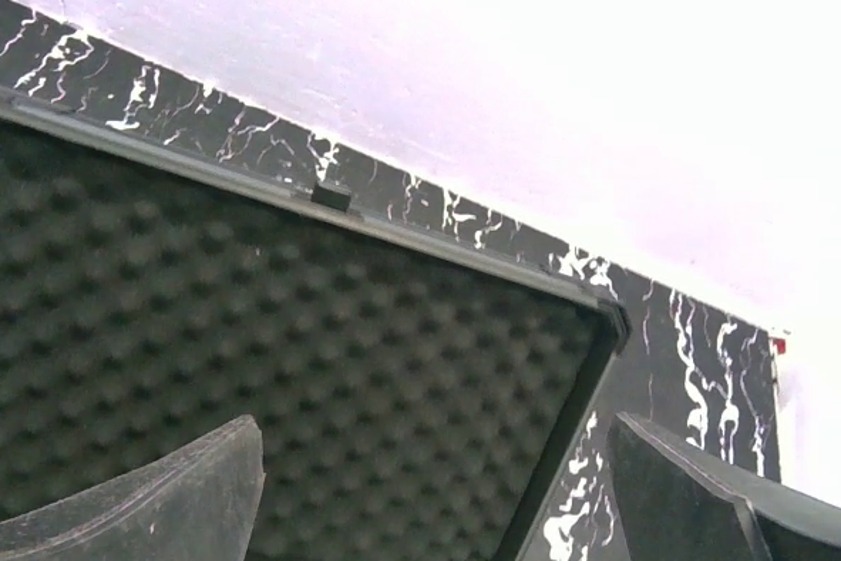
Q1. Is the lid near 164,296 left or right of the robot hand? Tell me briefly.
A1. Should be left.

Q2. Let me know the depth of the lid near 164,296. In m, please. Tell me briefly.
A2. Roughly 0.29m from the viewpoint.

